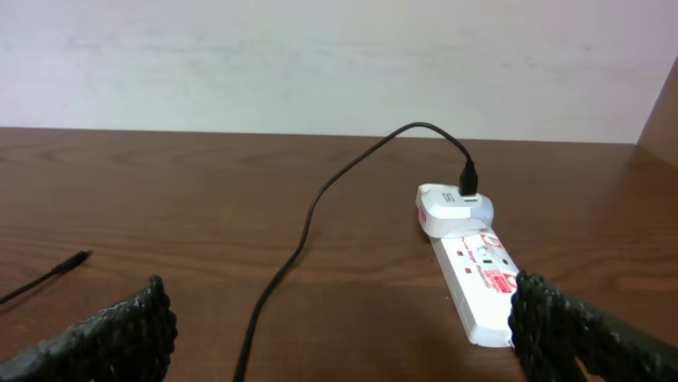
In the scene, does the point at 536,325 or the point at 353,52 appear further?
the point at 353,52

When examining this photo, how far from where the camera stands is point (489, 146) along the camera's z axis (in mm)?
586

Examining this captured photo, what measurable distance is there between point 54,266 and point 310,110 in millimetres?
410

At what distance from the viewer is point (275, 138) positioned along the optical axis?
23.61 inches

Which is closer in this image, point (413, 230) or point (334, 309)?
point (334, 309)

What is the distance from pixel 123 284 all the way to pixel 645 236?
55.4 cm

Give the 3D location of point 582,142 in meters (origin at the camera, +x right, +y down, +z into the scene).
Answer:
(0.452, -0.085, 0.626)

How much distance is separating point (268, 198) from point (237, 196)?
4.0cm

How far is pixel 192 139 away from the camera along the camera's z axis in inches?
23.20

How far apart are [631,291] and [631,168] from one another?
1.006ft

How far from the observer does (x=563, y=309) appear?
0.077 metres

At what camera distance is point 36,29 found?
1.721 feet

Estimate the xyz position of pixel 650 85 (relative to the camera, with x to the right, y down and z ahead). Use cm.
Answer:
(53.3, -17.5, 57.6)

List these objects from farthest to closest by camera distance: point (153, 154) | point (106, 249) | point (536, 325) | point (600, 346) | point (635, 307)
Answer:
point (153, 154) > point (106, 249) > point (635, 307) > point (536, 325) > point (600, 346)

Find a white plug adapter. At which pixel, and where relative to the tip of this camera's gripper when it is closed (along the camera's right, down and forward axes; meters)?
(453,207), offset (0.113, -0.018, 0.234)

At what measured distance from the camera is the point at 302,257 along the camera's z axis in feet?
1.138

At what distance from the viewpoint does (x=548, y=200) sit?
1.467ft

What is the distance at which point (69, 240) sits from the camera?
1.194 ft
